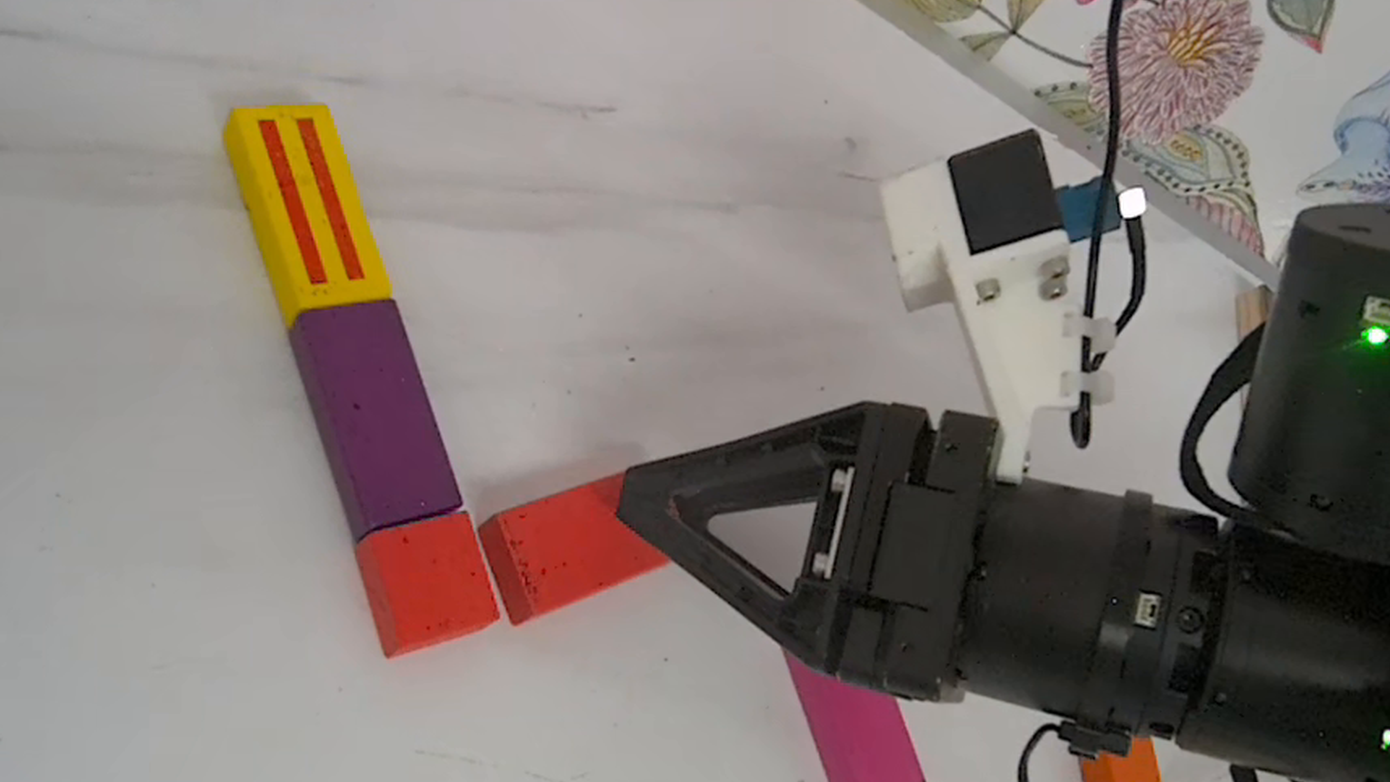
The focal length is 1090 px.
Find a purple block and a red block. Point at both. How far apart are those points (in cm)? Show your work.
Purple block: at (349, 339), depth: about 29.9 cm
Red block: at (565, 549), depth: about 31.6 cm
Gap across the image: about 7.9 cm
Depth gap = 31.6 - 29.9 = 1.7 cm
Straight-line distance = sqrt(gap across the image^2 + depth gap^2) = sqrt(7.9^2 + 1.7^2) = 8.1 cm
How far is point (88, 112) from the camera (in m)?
0.293
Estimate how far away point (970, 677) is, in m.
0.267
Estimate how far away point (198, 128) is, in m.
0.307
